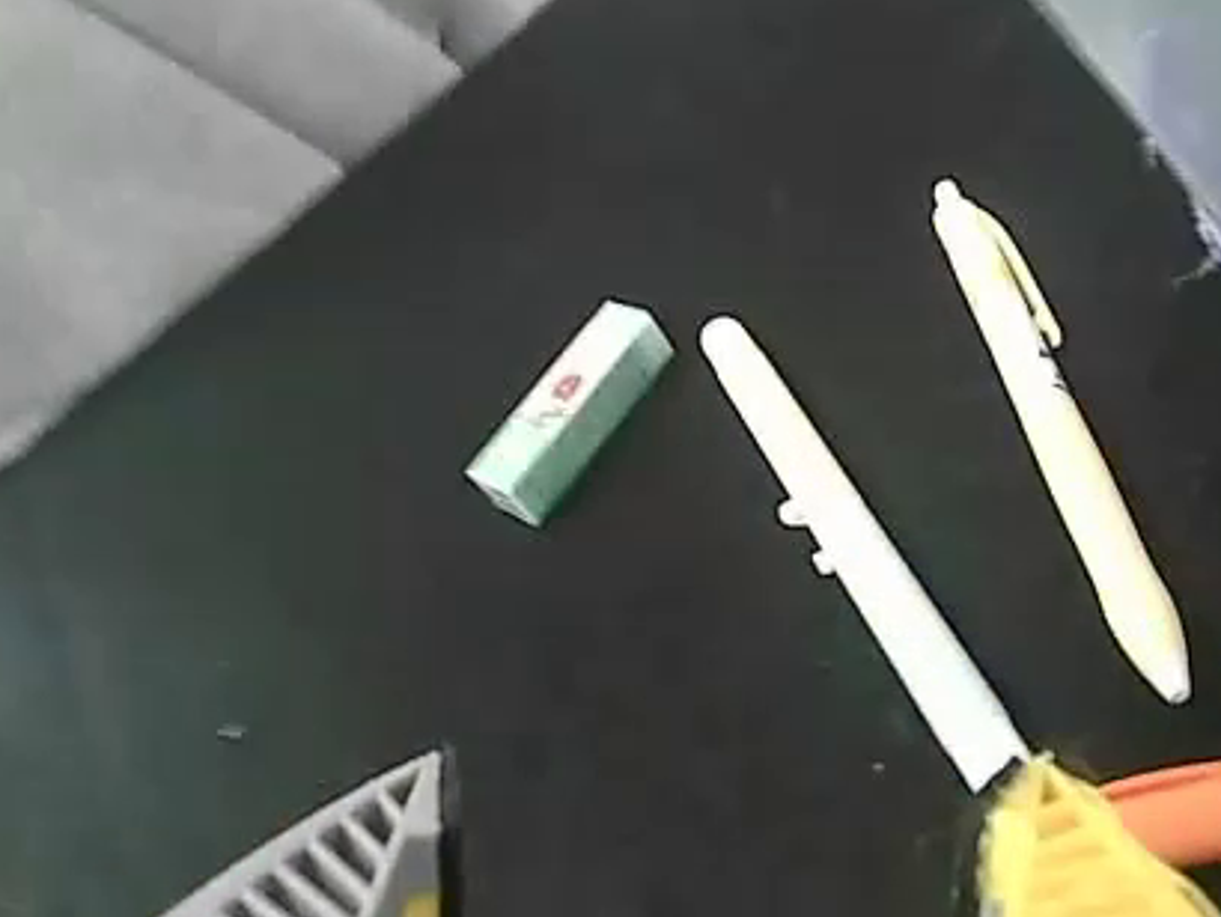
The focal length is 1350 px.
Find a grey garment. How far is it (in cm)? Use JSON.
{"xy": [37, 16], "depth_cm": 42.0}
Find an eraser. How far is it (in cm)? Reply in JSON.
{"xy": [540, 448], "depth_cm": 32.2}
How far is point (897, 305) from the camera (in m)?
0.31
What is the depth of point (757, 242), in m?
0.35
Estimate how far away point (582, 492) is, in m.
0.33
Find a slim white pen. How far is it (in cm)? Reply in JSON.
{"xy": [972, 727], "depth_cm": 24.4}
